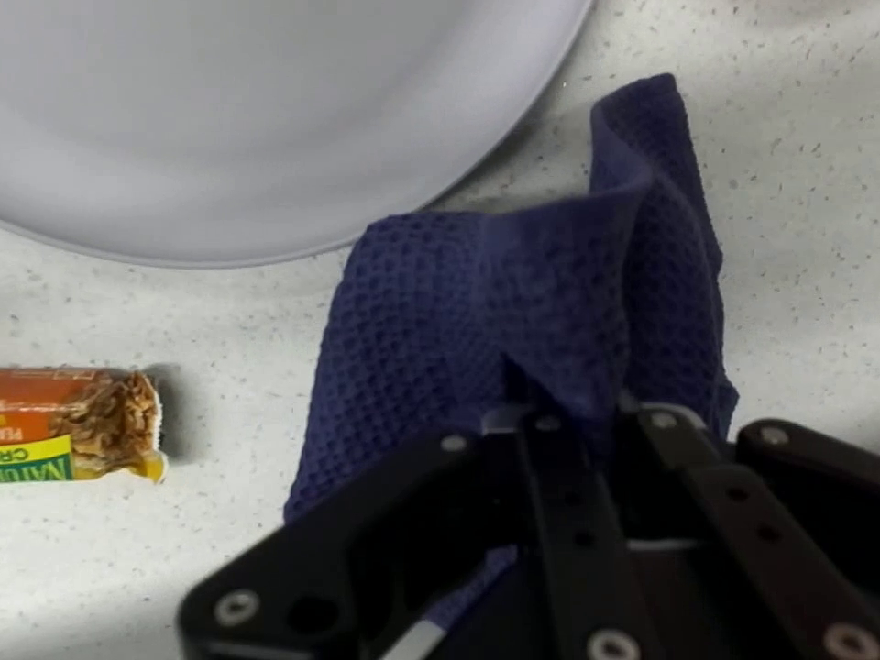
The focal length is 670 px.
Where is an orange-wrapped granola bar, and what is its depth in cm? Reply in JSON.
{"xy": [5, 425], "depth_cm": 23.8}
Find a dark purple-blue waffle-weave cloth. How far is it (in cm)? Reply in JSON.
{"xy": [513, 303], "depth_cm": 12.9}
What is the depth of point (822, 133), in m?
0.275
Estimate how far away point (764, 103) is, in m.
0.263
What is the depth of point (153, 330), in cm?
26.4
